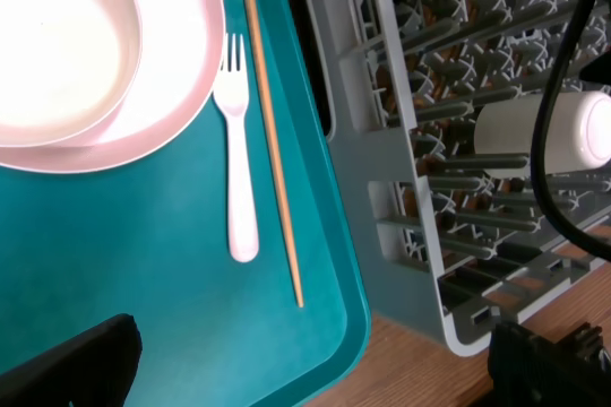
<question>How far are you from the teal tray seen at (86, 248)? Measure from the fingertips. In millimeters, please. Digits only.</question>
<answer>200</answer>
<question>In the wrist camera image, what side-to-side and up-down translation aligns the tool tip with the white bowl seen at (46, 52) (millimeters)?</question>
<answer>left: 156, then up: 59</answer>
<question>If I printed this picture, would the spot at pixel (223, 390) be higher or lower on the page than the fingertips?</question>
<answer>Lower</answer>
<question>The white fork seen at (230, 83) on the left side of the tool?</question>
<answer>Yes</answer>
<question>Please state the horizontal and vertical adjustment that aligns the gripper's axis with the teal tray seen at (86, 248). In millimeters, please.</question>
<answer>left: 145, then down: 55</answer>
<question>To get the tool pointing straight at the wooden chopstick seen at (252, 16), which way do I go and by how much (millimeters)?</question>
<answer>left: 44, then up: 78</answer>
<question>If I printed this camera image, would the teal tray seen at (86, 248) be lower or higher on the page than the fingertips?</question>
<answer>Higher</answer>
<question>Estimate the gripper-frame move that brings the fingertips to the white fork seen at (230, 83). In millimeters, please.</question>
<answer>left: 59, then up: 36, then forward: 197</answer>
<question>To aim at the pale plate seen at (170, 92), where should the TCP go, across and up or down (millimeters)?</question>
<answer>left: 95, then up: 33</answer>
